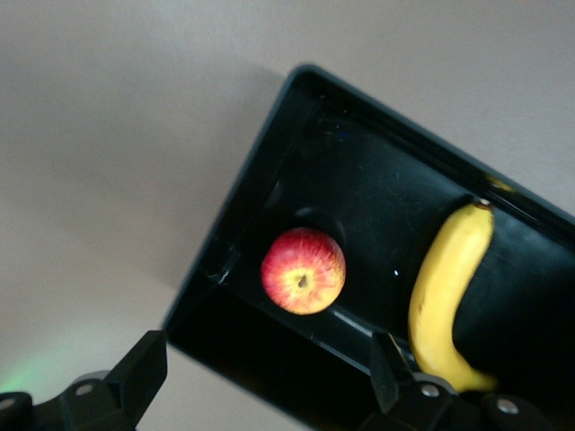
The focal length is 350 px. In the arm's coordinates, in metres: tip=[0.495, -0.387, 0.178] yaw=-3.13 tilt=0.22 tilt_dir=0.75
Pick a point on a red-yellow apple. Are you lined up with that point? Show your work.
Red-yellow apple: at (304, 262)
Spot straight below the gripper: (302, 261)
Gap right in the image: about 0.001 m
Gap up in the image: about -0.001 m
Image right, in the arm's axes = (cos(yaw), sin(yaw)) = (cos(-3.13), sin(-3.13)) = (-1.000, -0.012)
Image up, in the arm's axes = (-sin(yaw), cos(yaw)) = (0.012, -1.000)
Move = gap right * image right + gap up * image up = 0.001 * (-1.000, -0.012) + (-0.001) * (0.012, -1.000) = (-0.001, 0.001) m
Goal = tip + move = (0.495, -0.387) + (-0.001, 0.001) = (0.494, -0.386) m
Distance to move = sqrt((-0.001)^2 + 0.001^2) = 0.001 m
Lined up (within 0.02 m)? 0.001 < 0.02, so yes
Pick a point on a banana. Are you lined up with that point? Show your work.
Banana: at (458, 249)
Spot straight below the gripper: (302, 261)
Gap right in the image: about 0.126 m
Gap up in the image: about 0.005 m
Image right, in the arm's axes = (cos(yaw), sin(yaw)) = (cos(-3.13), sin(-3.13)) = (-1.000, -0.012)
Image up, in the arm's axes = (-sin(yaw), cos(yaw)) = (0.012, -1.000)
Move = gap right * image right + gap up * image up = 0.126 * (-1.000, -0.012) + 0.005 * (0.012, -1.000) = (-0.126, -0.007) m
Goal = tip + move = (0.495, -0.387) + (-0.126, -0.007) = (0.369, -0.394) m
Distance to move = sqrt((-0.126)^2 + (-0.007)^2) = 0.126 m
Lined up (within 0.02 m)? 0.126 >= 0.02, so no
